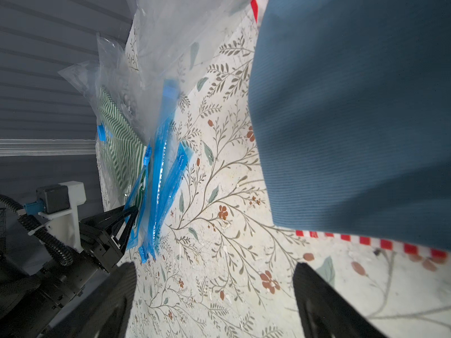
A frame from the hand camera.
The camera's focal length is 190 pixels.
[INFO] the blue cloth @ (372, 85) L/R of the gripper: right
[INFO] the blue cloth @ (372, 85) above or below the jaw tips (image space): above
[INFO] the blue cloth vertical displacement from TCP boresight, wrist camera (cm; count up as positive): 8
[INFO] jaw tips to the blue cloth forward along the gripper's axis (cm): 4
